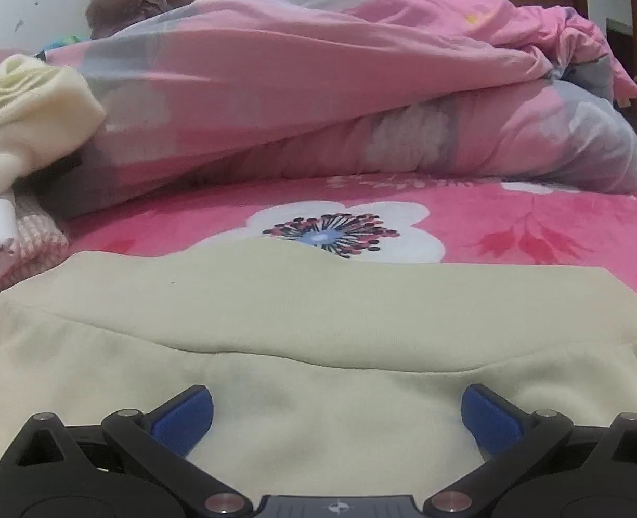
Input: Quick one: depth of the bunched pink quilt @ (342, 98)? In millimeters, please.
Output: 463
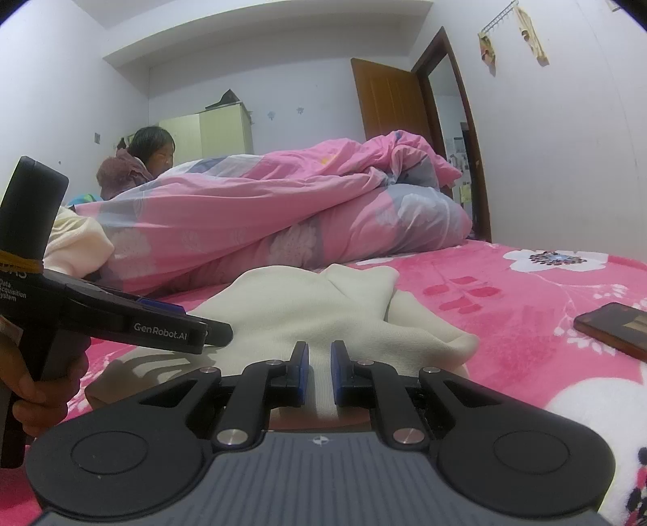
Input: Quick one: depth of the person @ (149, 155)? In millimeters, please.
Output: 977
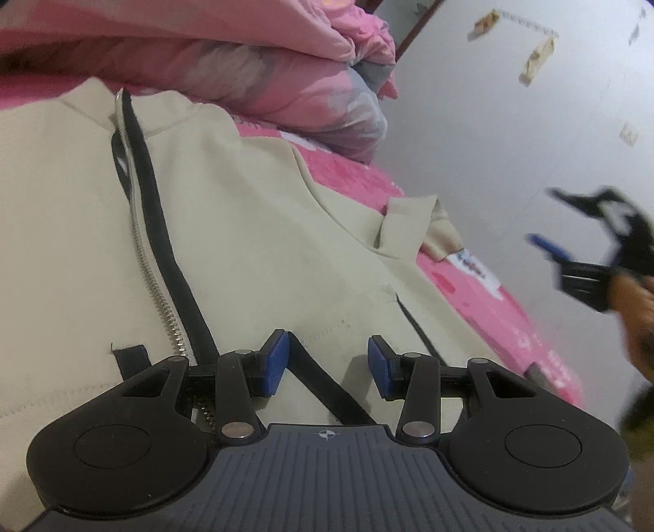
Input: Quick one: depth of the cream zip jacket @ (254, 229)? In millimeters, please.
Output: 206
